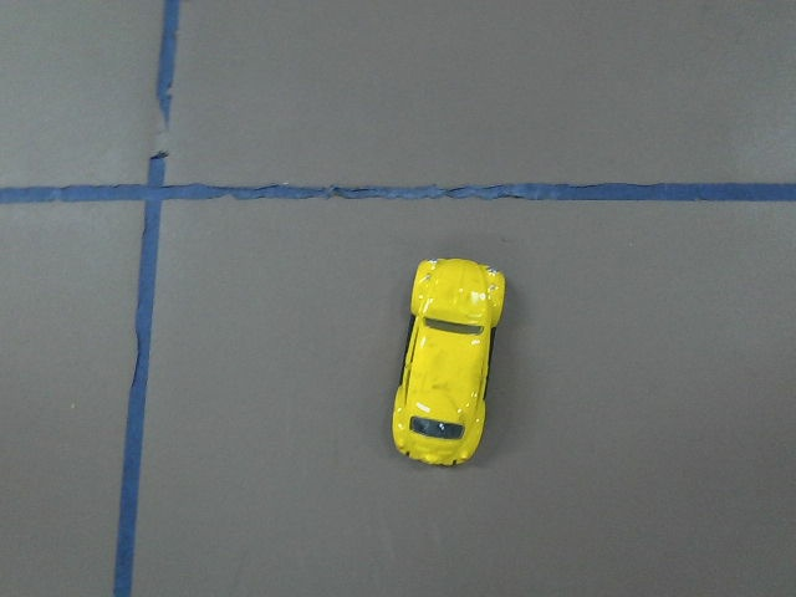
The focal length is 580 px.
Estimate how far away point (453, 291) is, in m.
0.294
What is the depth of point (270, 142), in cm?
34.2
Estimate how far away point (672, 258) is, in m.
0.315
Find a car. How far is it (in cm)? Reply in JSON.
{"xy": [457, 292], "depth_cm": 29.4}
